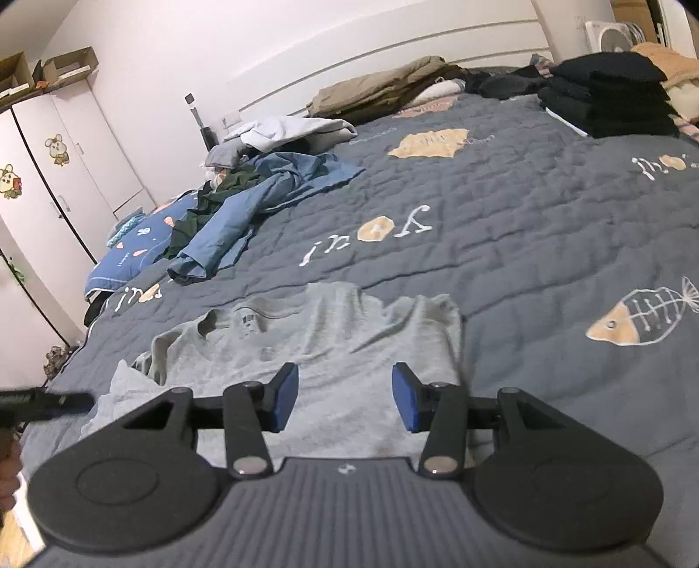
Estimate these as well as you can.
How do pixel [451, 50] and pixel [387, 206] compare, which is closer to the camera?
pixel [387, 206]

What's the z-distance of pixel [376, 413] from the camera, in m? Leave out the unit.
0.217

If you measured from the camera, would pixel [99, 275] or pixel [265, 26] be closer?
pixel [99, 275]

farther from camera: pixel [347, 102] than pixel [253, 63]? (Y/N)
N

